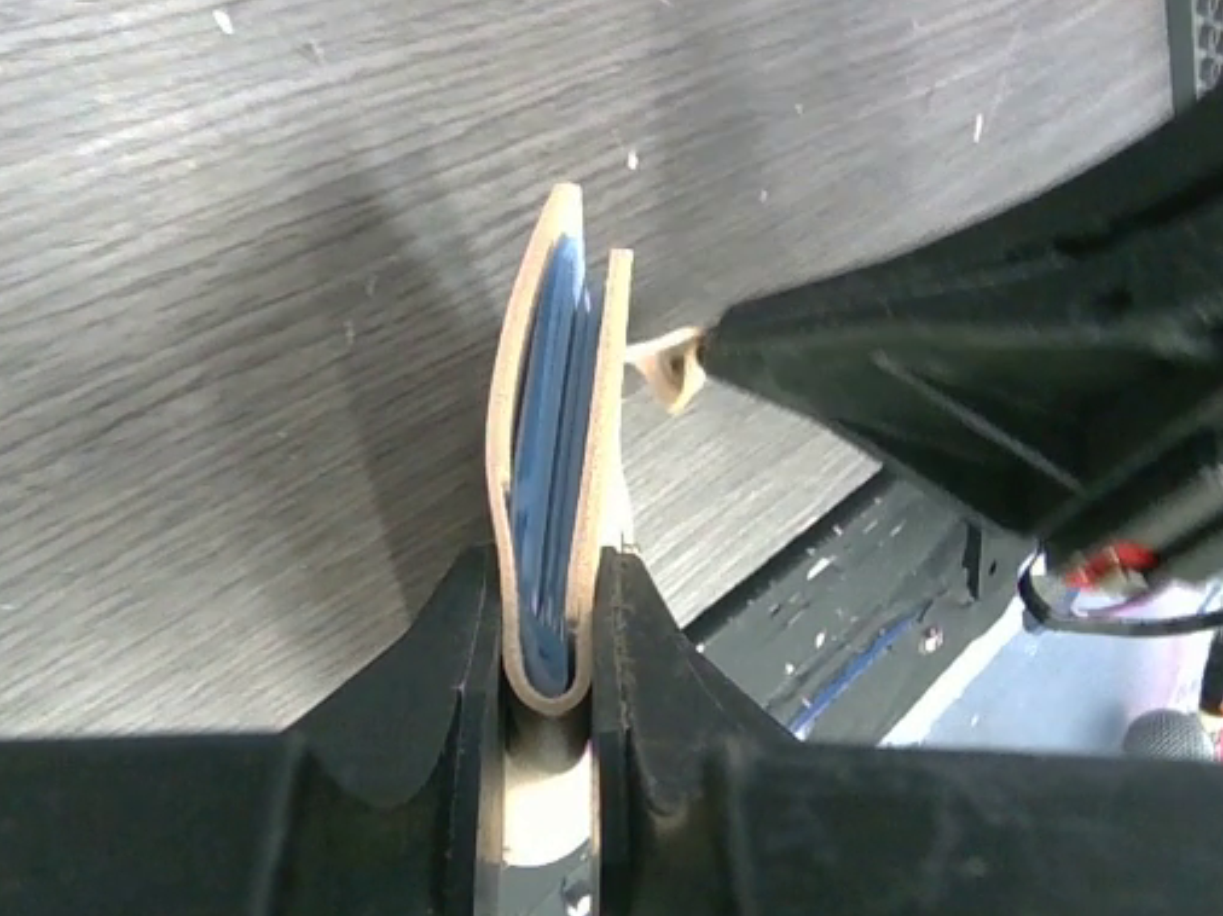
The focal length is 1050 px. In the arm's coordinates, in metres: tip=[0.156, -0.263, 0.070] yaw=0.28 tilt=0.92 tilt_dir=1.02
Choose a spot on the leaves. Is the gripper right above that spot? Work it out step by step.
Leaves: at (559, 431)
Where the gripper would land: (314, 476)
Error right in the image ≈ -0.002 m
Error up in the image ≈ 0.023 m
Image right, in the arm's axes = (cos(yaw), sin(yaw)) = (cos(0.28), sin(0.28)) = (0.961, 0.276)
Image up, in the arm's axes = (-sin(yaw), cos(yaw)) = (-0.276, 0.961)
Move = error right · image right + error up · image up = -0.002 · (0.961, 0.276) + 0.023 · (-0.276, 0.961) = (-0.008, 0.022) m
Goal = tip + move = (0.156, -0.263) + (-0.008, 0.022) = (0.148, -0.241) m
Length of the move = √((-0.008)² + 0.022²) = 0.023 m
Lined up (within 0.02 m)? 0.023 ≥ 0.02, so no
